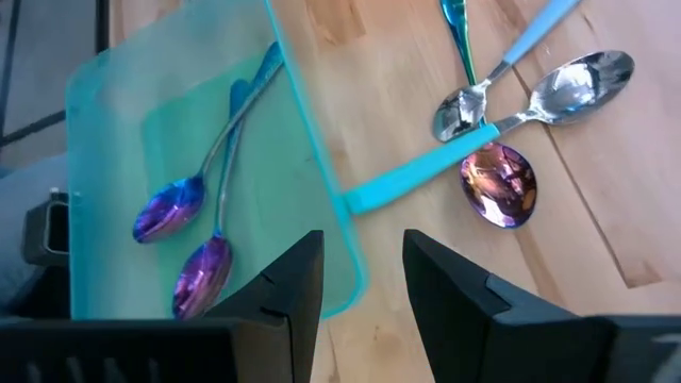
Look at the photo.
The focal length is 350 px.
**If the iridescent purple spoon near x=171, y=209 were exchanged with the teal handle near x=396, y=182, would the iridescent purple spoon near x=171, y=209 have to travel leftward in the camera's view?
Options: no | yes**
no

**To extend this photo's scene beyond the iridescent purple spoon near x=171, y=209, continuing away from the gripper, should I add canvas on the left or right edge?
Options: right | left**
left

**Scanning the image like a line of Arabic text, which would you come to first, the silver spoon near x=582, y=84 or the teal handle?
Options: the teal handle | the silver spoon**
the silver spoon

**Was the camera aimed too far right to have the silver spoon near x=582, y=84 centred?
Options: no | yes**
no

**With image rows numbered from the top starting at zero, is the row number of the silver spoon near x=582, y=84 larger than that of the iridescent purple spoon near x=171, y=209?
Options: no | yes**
no

